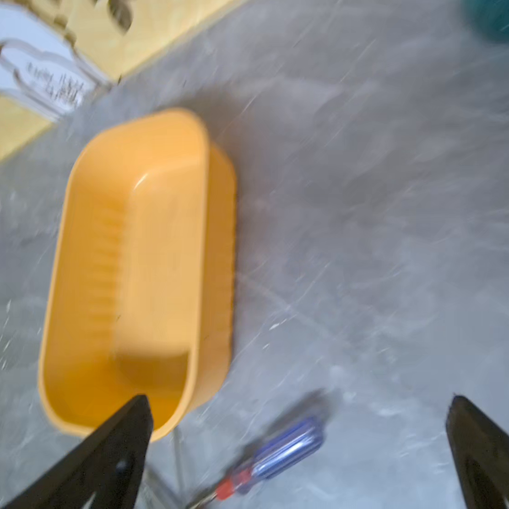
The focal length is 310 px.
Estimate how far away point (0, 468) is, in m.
0.338
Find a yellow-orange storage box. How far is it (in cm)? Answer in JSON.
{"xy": [139, 268], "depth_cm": 33.4}
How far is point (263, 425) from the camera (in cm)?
25.1
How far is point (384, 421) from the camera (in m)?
0.222
